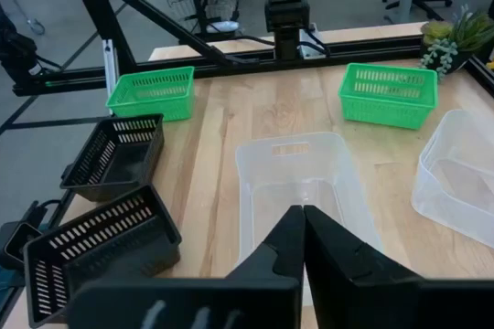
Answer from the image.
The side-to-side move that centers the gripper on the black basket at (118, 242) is 0.211 m to the left.
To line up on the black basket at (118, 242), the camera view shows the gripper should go down.
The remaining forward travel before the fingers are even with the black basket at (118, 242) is 0.228 m.
